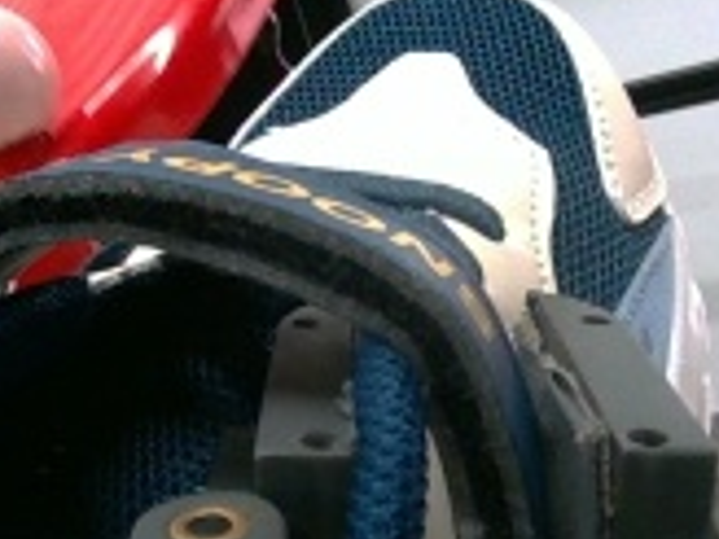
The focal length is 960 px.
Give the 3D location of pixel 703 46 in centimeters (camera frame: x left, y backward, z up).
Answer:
(-56.8, -158.9, 36.8)

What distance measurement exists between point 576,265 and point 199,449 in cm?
6.1

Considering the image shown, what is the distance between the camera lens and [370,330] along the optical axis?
0.263 feet

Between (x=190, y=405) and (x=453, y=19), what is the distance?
8.2cm

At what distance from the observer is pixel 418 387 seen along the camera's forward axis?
3.11 inches

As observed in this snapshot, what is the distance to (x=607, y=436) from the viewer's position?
75 millimetres

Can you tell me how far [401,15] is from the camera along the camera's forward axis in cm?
16.4

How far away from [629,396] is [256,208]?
35 millimetres

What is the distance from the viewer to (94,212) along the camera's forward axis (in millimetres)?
80

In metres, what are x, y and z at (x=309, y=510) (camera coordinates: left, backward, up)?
(0.004, -0.072, -0.018)

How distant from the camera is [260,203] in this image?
7.7cm

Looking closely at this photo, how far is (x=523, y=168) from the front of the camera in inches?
5.21

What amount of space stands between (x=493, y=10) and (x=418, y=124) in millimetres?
31

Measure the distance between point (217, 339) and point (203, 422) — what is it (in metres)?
0.011

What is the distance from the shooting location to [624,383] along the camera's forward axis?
83 millimetres

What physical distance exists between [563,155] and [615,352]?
57mm

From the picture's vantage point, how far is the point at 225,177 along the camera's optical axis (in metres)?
0.078

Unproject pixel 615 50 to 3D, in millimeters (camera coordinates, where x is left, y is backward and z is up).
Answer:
(-443, -1665, 377)
